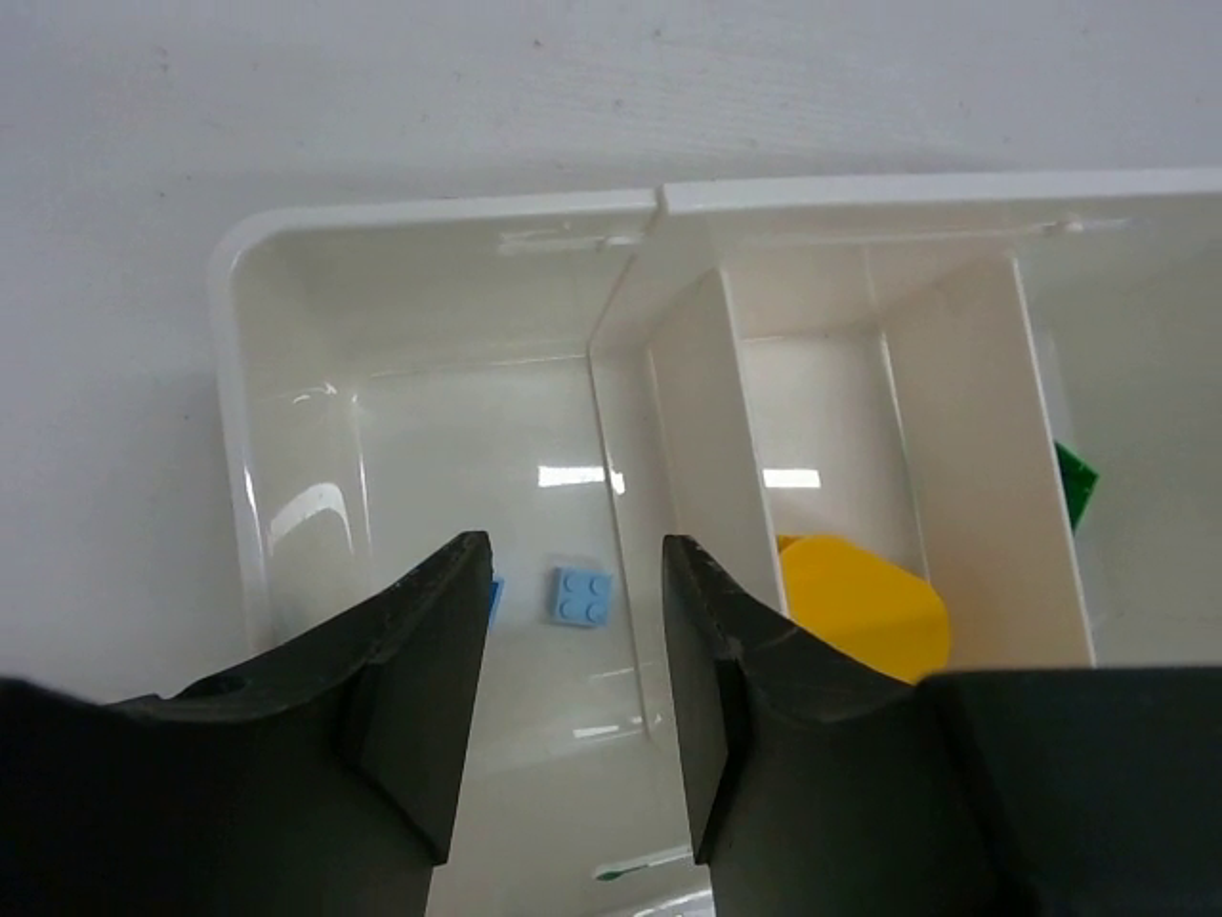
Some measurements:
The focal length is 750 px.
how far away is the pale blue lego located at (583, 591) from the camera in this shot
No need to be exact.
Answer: approximately 22 cm
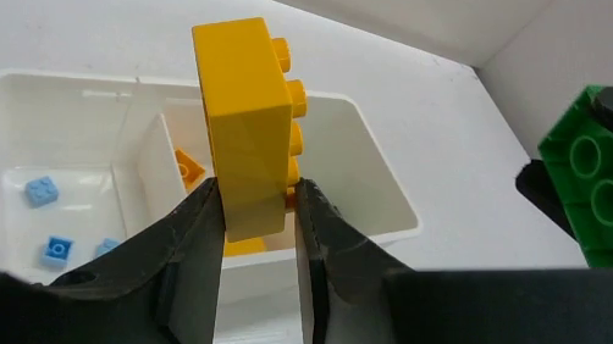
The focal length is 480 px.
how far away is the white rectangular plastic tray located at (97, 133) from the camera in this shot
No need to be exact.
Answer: approximately 34 cm
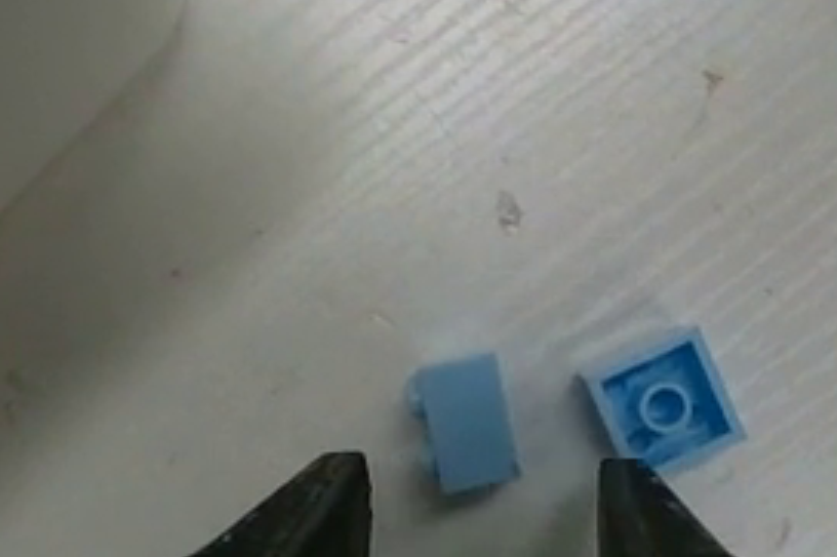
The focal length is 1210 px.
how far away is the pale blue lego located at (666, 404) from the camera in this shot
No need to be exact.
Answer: approximately 16 cm
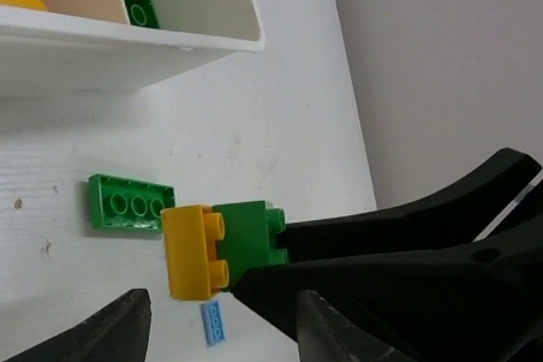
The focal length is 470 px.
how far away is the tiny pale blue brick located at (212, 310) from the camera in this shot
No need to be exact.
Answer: approximately 35 cm
